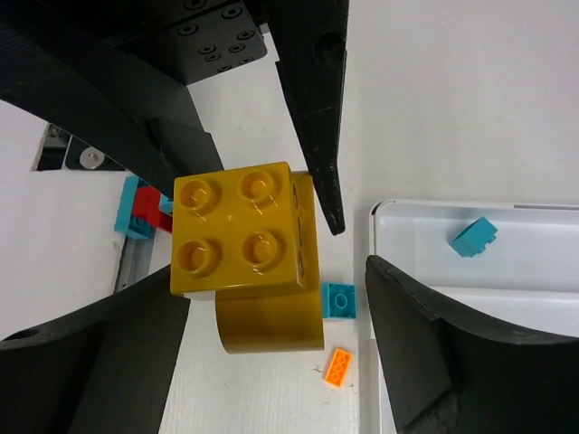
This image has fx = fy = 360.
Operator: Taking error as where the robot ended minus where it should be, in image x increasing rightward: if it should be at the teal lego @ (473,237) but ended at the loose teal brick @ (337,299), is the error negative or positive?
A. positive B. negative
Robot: B.
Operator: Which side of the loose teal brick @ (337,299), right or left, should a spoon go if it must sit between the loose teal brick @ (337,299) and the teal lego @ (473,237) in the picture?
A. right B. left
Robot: A.
